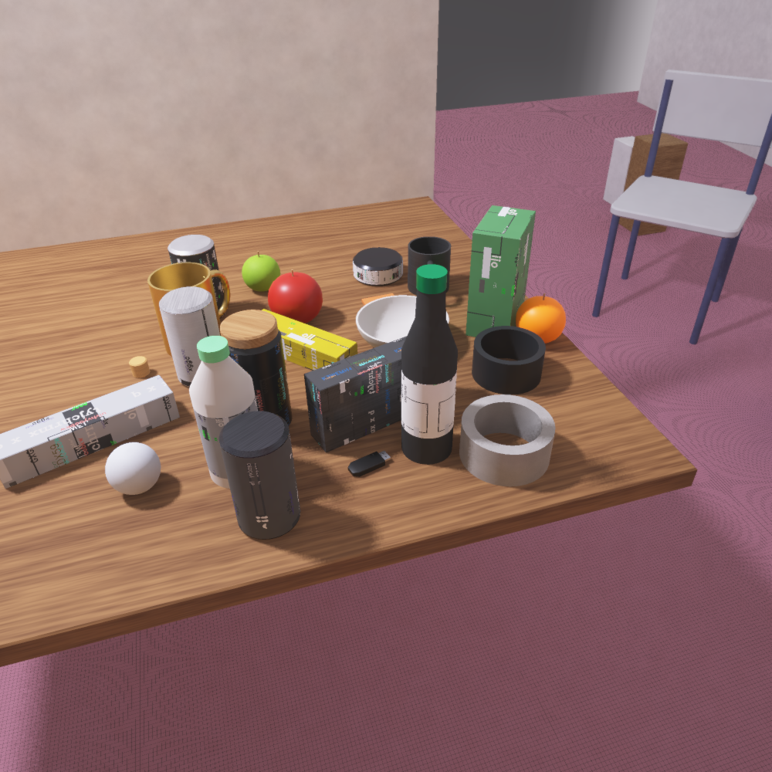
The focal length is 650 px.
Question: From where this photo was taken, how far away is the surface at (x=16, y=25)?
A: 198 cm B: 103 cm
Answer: B

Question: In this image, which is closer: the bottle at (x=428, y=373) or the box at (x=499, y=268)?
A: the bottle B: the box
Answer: A

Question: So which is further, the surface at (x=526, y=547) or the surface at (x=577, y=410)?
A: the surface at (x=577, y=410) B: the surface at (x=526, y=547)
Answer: B

